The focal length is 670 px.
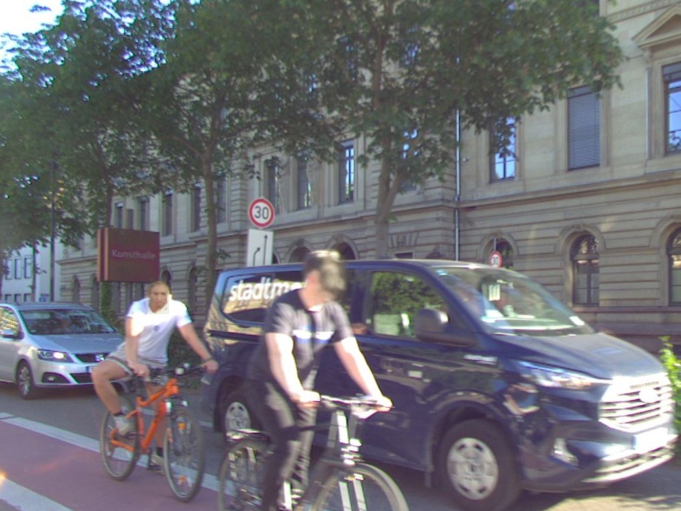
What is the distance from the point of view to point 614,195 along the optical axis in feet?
67.6

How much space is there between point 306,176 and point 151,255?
1405cm

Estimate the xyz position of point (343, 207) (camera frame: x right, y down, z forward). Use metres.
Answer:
(0.29, -2.09, 30.75)

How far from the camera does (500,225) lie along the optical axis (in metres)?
24.0

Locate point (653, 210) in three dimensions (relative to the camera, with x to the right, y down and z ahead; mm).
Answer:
(9663, -1392, 19592)

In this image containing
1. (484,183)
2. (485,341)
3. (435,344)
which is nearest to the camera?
(485,341)

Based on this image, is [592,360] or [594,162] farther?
[594,162]

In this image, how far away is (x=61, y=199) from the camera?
974 inches

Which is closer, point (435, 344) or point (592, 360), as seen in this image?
point (592, 360)

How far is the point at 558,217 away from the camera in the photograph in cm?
2213

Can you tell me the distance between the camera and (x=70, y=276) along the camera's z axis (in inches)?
2147

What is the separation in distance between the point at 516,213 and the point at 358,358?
68.0ft

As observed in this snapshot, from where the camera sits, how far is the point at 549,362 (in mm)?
4416

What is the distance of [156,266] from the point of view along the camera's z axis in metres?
18.2

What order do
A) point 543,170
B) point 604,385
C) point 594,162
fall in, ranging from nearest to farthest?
1. point 604,385
2. point 594,162
3. point 543,170

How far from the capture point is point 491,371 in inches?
183

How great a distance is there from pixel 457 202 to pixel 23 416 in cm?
1826

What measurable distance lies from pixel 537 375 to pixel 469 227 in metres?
21.0

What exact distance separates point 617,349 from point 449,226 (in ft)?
67.5

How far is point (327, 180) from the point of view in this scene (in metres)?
31.2

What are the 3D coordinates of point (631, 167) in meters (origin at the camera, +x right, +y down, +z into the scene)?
(9.31, -2.77, 20.42)

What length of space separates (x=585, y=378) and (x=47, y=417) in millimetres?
8524

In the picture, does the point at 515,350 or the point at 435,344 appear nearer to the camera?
the point at 515,350
